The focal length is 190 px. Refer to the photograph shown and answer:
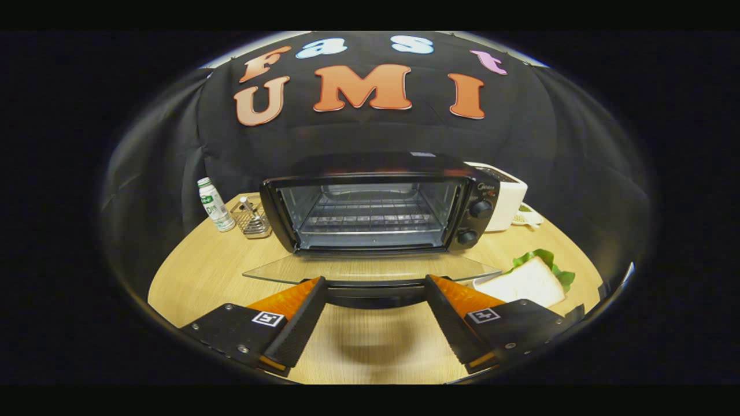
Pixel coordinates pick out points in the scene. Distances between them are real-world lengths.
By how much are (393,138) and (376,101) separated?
0.194m

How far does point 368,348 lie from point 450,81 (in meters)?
0.962

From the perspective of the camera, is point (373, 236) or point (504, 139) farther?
point (504, 139)

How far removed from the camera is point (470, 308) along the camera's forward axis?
0.088 meters

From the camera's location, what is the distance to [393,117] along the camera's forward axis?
65.7 cm

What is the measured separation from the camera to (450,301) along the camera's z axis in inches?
4.04

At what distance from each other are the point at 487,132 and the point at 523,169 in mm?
325

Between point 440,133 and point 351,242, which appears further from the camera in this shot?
point 440,133

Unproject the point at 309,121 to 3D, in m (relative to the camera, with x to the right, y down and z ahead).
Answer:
(-0.277, -0.454, 0.669)

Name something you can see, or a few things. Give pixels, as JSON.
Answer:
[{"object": "toaster oven", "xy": [376, 202]}, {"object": "lowered glass door", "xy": [370, 270]}, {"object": "bench", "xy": [196, 271]}, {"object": "sandwich", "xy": [529, 281]}]

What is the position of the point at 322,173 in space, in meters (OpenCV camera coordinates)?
(-0.076, -0.070, 0.261)

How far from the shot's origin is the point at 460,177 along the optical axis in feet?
0.830

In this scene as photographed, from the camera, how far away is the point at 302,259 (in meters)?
0.360

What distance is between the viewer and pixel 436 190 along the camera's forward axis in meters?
0.364

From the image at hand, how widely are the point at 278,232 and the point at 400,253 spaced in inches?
8.89

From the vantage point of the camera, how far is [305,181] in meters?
0.257

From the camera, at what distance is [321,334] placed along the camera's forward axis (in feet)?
0.712

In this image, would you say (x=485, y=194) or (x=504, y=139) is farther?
(x=504, y=139)
